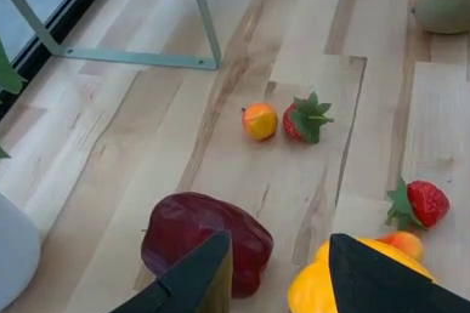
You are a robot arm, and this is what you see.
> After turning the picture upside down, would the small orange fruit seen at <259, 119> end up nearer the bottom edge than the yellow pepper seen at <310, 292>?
yes
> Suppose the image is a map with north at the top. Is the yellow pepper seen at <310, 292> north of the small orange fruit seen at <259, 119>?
no
